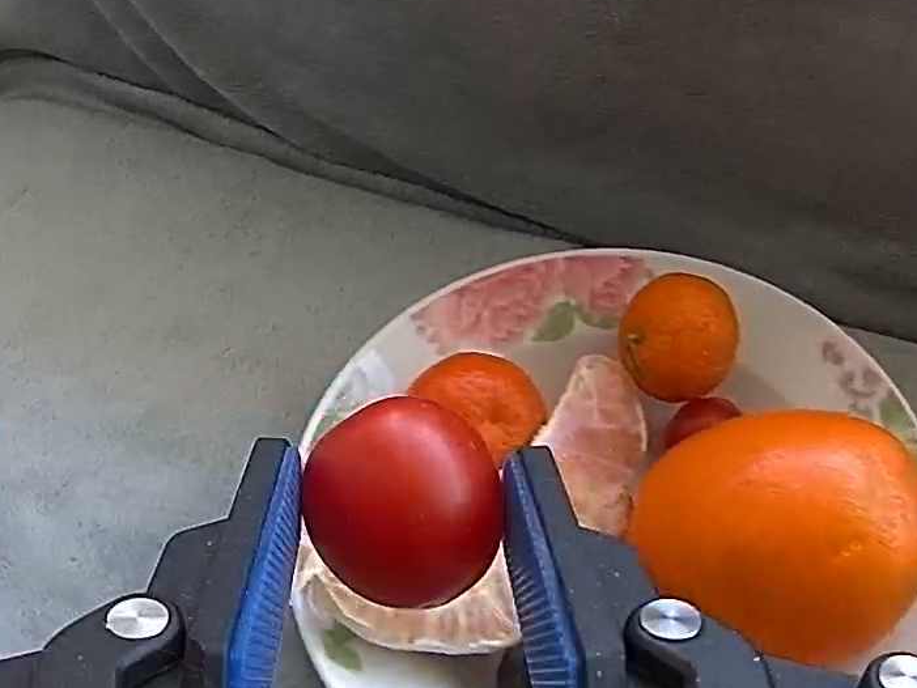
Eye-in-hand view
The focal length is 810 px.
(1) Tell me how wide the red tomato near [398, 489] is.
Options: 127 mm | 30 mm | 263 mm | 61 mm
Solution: 30 mm
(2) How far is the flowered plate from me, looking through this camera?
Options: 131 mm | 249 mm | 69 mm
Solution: 249 mm
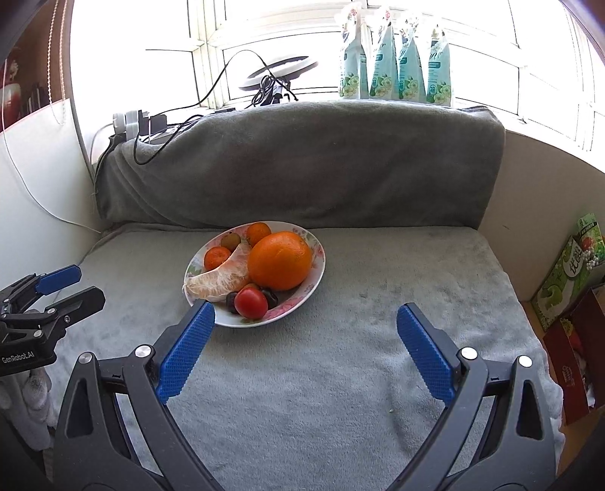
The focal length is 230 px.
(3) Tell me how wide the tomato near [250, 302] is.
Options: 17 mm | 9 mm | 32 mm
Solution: 32 mm
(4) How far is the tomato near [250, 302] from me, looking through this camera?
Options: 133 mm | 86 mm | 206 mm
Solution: 206 mm
